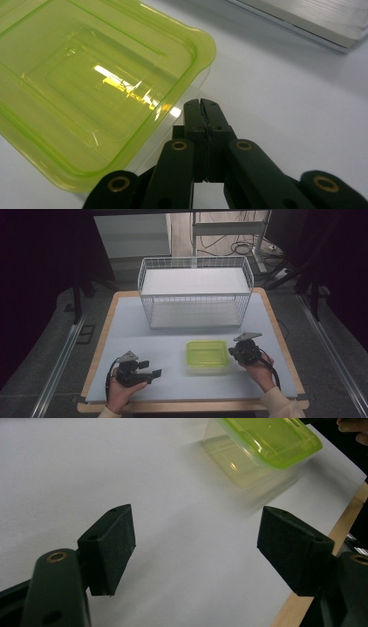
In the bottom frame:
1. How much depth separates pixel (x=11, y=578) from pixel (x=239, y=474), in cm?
13.7cm.
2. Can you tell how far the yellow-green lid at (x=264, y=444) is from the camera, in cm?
20.2cm.
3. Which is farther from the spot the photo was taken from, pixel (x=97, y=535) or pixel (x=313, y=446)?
Pixel (x=313, y=446).
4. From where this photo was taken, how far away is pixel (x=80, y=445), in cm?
17.0cm.
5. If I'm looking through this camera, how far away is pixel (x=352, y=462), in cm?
41.7cm.
